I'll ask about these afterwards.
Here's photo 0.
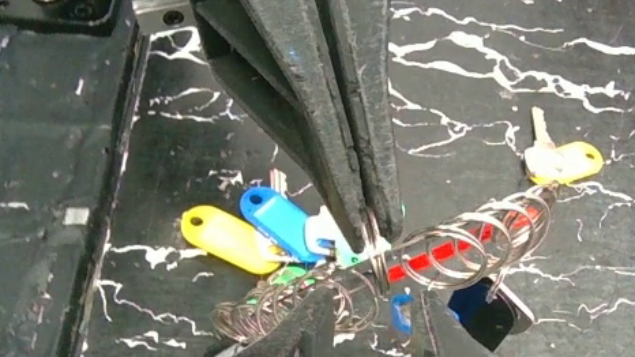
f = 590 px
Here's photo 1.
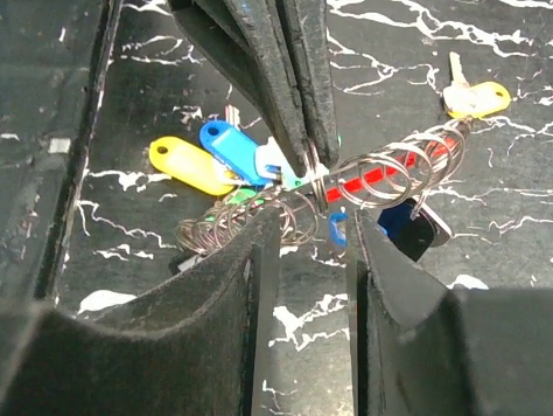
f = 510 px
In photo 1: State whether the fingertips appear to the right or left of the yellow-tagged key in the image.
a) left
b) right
b) right
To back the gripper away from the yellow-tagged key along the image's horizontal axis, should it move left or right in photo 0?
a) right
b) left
a) right
